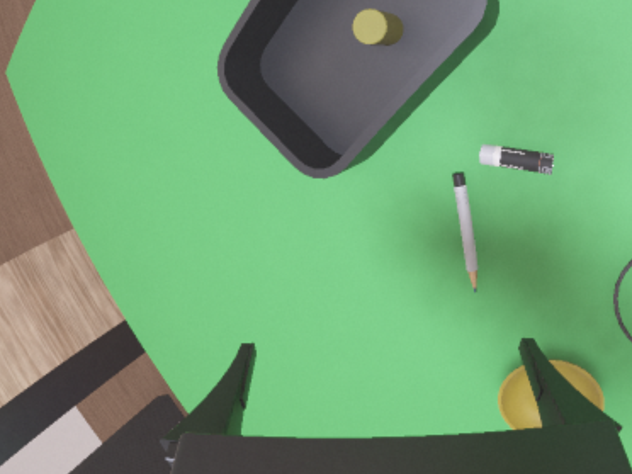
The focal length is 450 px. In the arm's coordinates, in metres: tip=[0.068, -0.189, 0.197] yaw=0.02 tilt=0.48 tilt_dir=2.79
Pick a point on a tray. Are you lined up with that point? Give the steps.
Tray: pixel (338, 77)
Where the gripper would land: (496, 187)
Gap right in the picture ≈ -0.124 m
Gap up in the picture ≈ 0.073 m
Picture right, in the arm's axes = (cos(yaw), sin(yaw)) = (cos(0.02), sin(0.02)) = (1.000, 0.020)
Picture up, in the arm's axes = (-sin(yaw), cos(yaw)) = (-0.020, 1.000)
Move = gap right · picture right + gap up · picture up = -0.124 · (1.000, 0.020) + 0.073 · (-0.020, 1.000) = (-0.125, 0.071) m
Target = tip + move = (0.068, -0.189) + (-0.125, 0.071) = (-0.057, -0.118) m
Distance to move = √((-0.125)² + 0.071²) = 0.144 m
Lined up (within 0.02 m)? 0.144 ≥ 0.02, so no
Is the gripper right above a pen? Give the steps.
Pen: pixel (466, 225)
Where the gripper would land: (496, 187)
Gap right in the picture ≈ -0.018 m
Gap up in the picture ≈ -0.030 m
Picture right, in the arm's axes = (cos(yaw), sin(yaw)) = (cos(0.02), sin(0.02)) = (1.000, 0.020)
Picture up, in the arm's axes = (-sin(yaw), cos(yaw)) = (-0.020, 1.000)
Move = gap right · picture right + gap up · picture up = -0.018 · (1.000, 0.020) + (-0.030) · (-0.020, 1.000) = (-0.017, -0.030) m
Target = tip + move = (0.068, -0.189) + (-0.017, -0.030) = (0.051, -0.219) m
Distance to move = √((-0.017)² + (-0.030)²) = 0.034 m
Lined up (within 0.02 m)? 0.034 ≥ 0.02, so no
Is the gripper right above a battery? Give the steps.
Battery: pixel (517, 158)
Where the gripper would land: (496, 187)
Gap right in the picture ≈ 0.015 m
Gap up in the picture ≈ 0.026 m
Picture right, in the arm's axes = (cos(yaw), sin(yaw)) = (cos(0.02), sin(0.02)) = (1.000, 0.020)
Picture up, in the arm's axes = (-sin(yaw), cos(yaw)) = (-0.020, 1.000)
Move = gap right · picture right + gap up · picture up = 0.015 · (1.000, 0.020) + 0.026 · (-0.020, 1.000) = (0.014, 0.026) m
Target = tip + move = (0.068, -0.189) + (0.014, 0.026) = (0.082, -0.163) m
Distance to move = √(0.014² + 0.026²) = 0.030 m
Lined up (within 0.02 m)? 0.030 ≥ 0.02, so no
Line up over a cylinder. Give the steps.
Cylinder: pixel (378, 28)
Where the gripper would land: (496, 187)
Gap right in the picture ≈ -0.077 m
Gap up in the picture ≈ 0.109 m
Picture right, in the arm's axes = (cos(yaw), sin(yaw)) = (cos(0.02), sin(0.02)) = (1.000, 0.020)
Picture up, in the arm's axes = (-sin(yaw), cos(yaw)) = (-0.020, 1.000)
Move = gap right · picture right + gap up · picture up = -0.077 · (1.000, 0.020) + 0.109 · (-0.020, 1.000) = (-0.079, 0.107) m
Target = tip + move = (0.068, -0.189) + (-0.079, 0.107) = (-0.011, -0.082) m
Distance to move = √((-0.079)² + 0.107²) = 0.133 m
Already lined up (within 0.02 m)? 0.133 ≥ 0.02, so no
